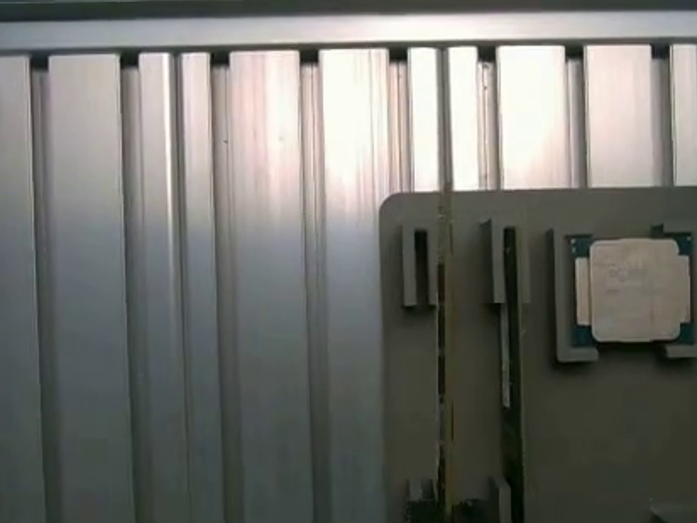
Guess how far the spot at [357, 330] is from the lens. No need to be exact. 294 mm
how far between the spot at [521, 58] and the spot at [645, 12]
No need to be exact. 61 mm
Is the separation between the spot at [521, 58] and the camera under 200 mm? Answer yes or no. No
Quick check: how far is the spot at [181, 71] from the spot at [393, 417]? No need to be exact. 180 mm
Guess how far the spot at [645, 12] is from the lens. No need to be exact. 300 mm
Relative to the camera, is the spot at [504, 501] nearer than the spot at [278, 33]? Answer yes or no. Yes
